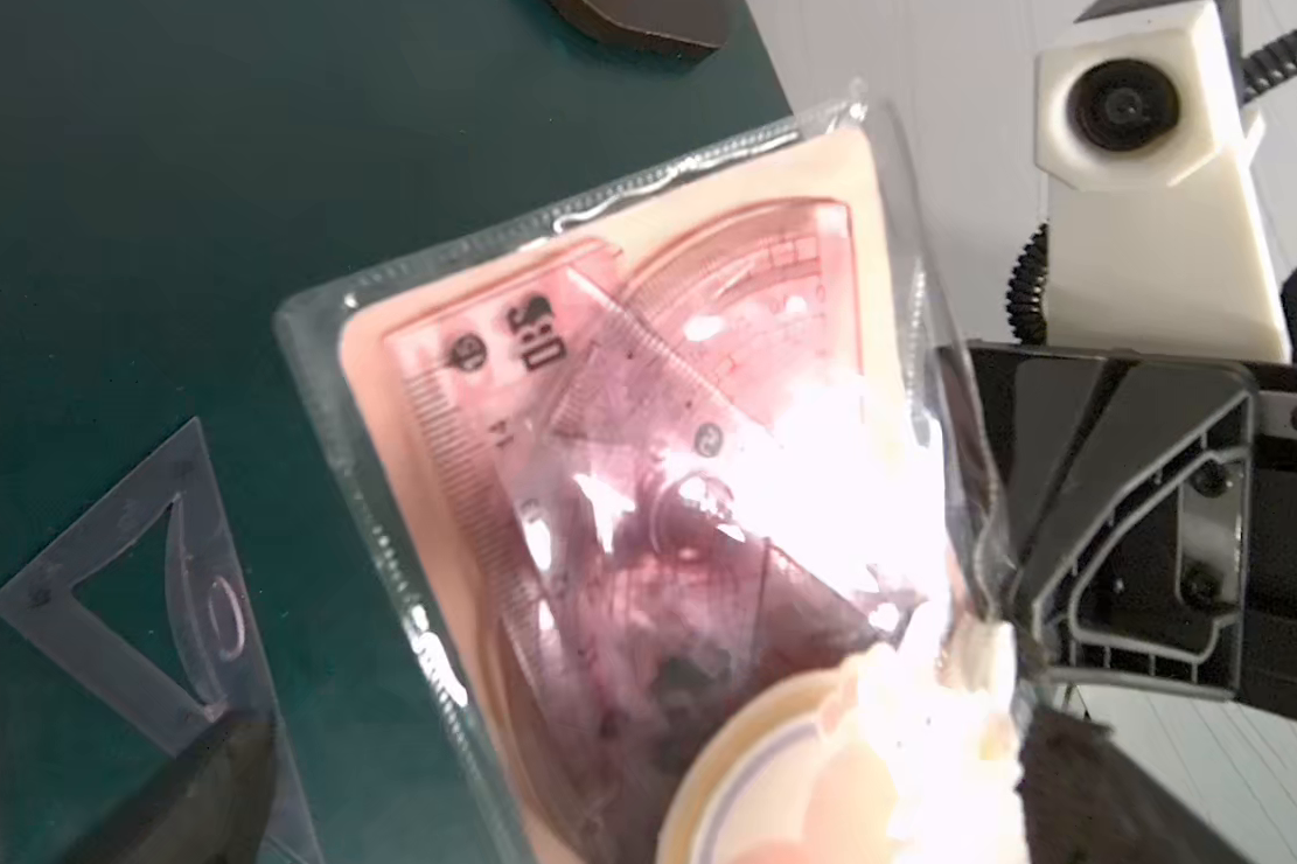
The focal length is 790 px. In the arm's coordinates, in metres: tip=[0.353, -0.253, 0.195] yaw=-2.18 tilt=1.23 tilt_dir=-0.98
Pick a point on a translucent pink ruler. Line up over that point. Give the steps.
Translucent pink ruler: at (455, 452)
Going straight down, the gripper lands at: (142, 836)
Gap right in the image ≈ -0.030 m (as if seen from straight overhead; perspective puts the point's pixel right of the landing spot)
Gap up in the image ≈ 0.030 m
Image right, in the arm's axes = (cos(yaw), sin(yaw)) = (cos(-2.18), sin(-2.18)) = (-0.572, -0.820)
Image up, in the arm's axes = (-sin(yaw), cos(yaw)) = (0.820, -0.572)
Move = gap right · image right + gap up · image up = -0.030 · (-0.572, -0.820) + 0.030 · (0.820, -0.572) = (0.042, 0.007) m
Target = tip + move = (0.353, -0.253) + (0.042, 0.007) = (0.395, -0.246) m
Length of the move = √(0.042² + 0.007²) = 0.043 m
Lined up to begin with (within 0.02 m)? 0.043 ≥ 0.02, so no
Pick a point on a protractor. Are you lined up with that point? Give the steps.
Protractor: at (753, 271)
Going straight down, the gripper lands at: (142, 836)
Gap right in the image ≈ -0.006 m (as if seen from straight overhead; perspective puts the point's pixel right of the landing spot)
Gap up in the image ≈ 0.054 m
Image right, in the arm's axes = (cos(yaw), sin(yaw)) = (cos(-2.18), sin(-2.18)) = (-0.572, -0.820)
Image up, in the arm's axes = (-sin(yaw), cos(yaw)) = (0.820, -0.572)
Move = gap right · image right + gap up · image up = -0.006 · (-0.572, -0.820) + 0.054 · (0.820, -0.572) = (0.048, -0.026) m
Target = tip + move = (0.353, -0.253) + (0.048, -0.026) = (0.401, -0.279) m
Length of the move = √(0.048² + (-0.026)²) = 0.055 m
Lined up (within 0.02 m)? 0.055 ≥ 0.02, so no
